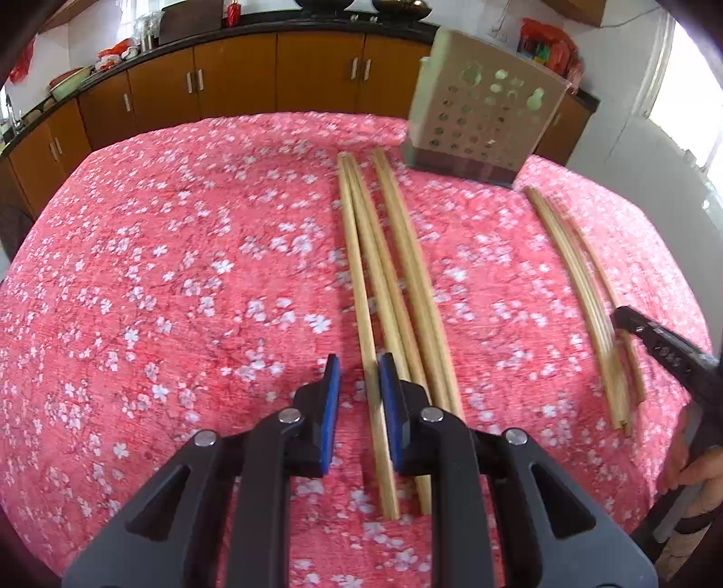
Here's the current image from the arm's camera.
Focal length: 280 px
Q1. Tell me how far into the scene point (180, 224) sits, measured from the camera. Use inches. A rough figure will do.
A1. ~7 inches.

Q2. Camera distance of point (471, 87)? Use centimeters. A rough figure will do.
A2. ~17 centimeters.

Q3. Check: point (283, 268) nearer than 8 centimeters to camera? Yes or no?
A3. No.

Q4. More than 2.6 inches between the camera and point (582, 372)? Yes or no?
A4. Yes.

